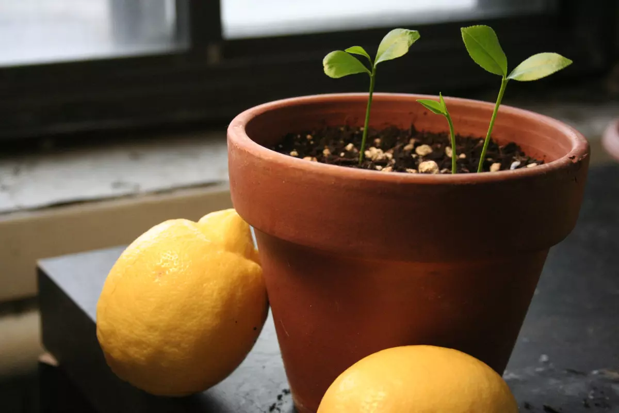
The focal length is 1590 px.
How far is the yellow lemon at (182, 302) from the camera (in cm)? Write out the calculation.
Endpoints: (181, 219), (181, 396)
True span ≈ 6.7 cm
Span in the image = 396 - 219 = 177 px
Depth = focal length * true span / span in the image = 1590 * 6.7 / 177 = 60.2 cm
